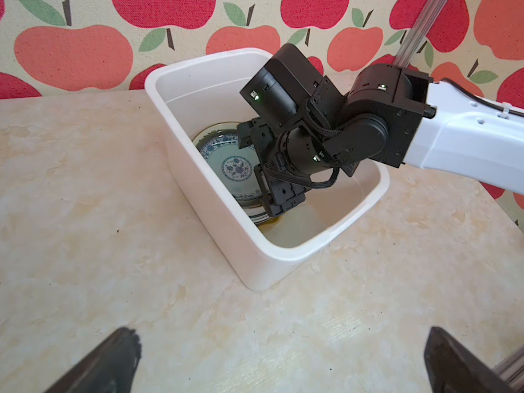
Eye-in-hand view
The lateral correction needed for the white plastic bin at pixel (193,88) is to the left.
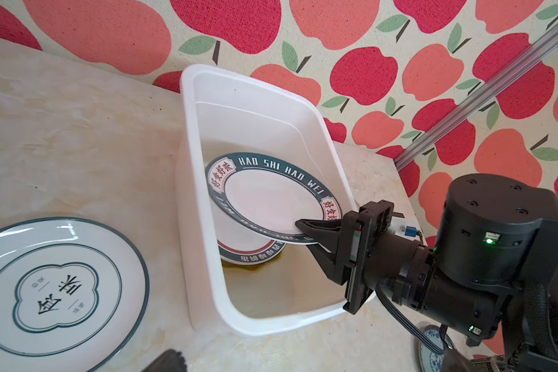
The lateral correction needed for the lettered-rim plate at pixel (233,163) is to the left.
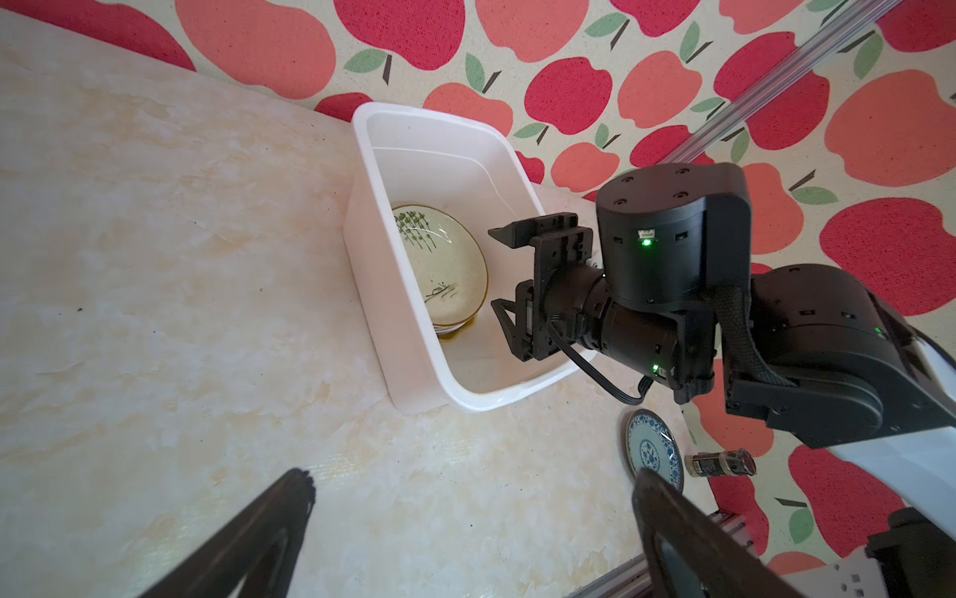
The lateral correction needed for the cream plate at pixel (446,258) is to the left.
